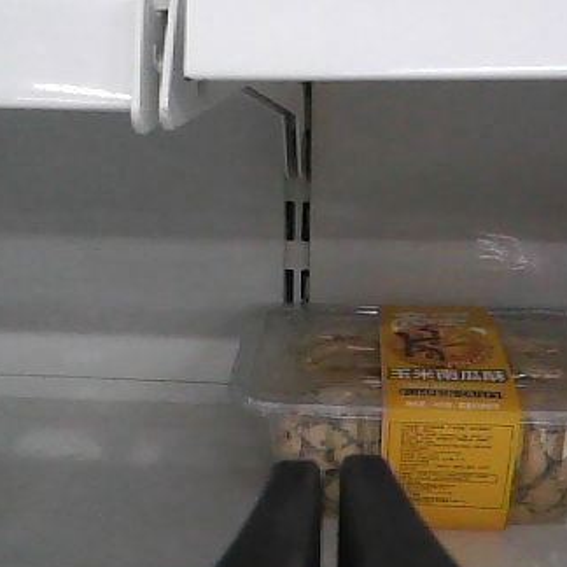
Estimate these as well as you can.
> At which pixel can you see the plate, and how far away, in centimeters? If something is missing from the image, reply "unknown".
unknown
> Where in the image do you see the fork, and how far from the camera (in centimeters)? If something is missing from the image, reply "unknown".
unknown
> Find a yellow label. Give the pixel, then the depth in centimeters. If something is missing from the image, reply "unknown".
column 448, row 405, 45.2 cm
